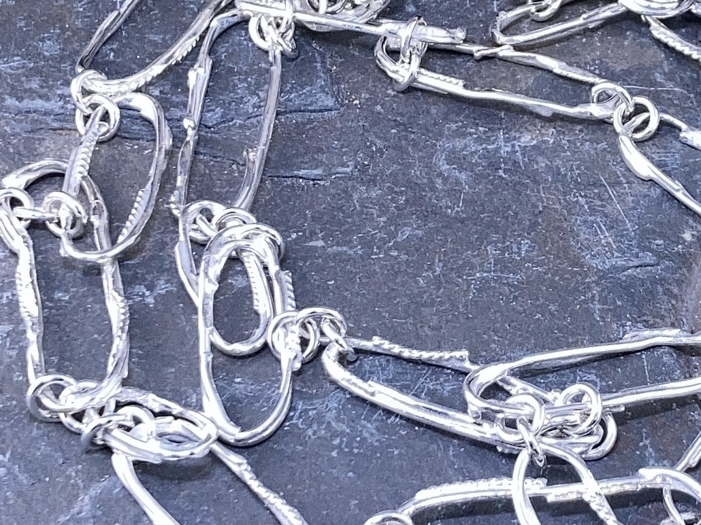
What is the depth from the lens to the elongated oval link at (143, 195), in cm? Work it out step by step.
Edges: (134, 92), (96, 263)
Actual span parallel to the image plane ≈ 2.7 cm
Apparent span = sqrt((134 - 96)^2 + (263 - 92)^2) = 175 px
Focal length ≈ 1220 px
Distance from the camera = focal length * actual span / apparent span = 1220 * 2.7 / 175 = 18.8 cm
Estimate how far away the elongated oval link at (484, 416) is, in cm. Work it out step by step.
Edges: (322, 361), (616, 436)
Actual span parallel to the image plane ≈ 4.5 cm
Apparent span = sqrt((616 - 322)^2 + (436 - 361)^2) = 303 px
Distance from the camera = focal length * actual span / apparent span = 1220 * 4.5 / 303 = 18.1 cm
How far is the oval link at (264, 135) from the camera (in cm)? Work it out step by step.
Edges: (206, 35), (179, 218)
Actual span parallel to the image plane ≈ 3.2 cm
Apparent span = sqrt((206 - 179)^2 + (218 - 35)^2) = 185 px
Distance from the camera = focal length * actual span / apparent span = 1220 * 3.2 / 185 = 21.1 cm
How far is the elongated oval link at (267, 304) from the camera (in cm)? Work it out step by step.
Edges: (250, 214), (238, 445)
Actual span parallel to the image plane ≈ 3.5 cm
Apparent span = sqrt((250 - 238)^2 + (445 - 214)^2) = 231 px
Distance from the camera = focal length * actual span / apparent span = 1220 * 3.5 / 231 = 18.5 cm
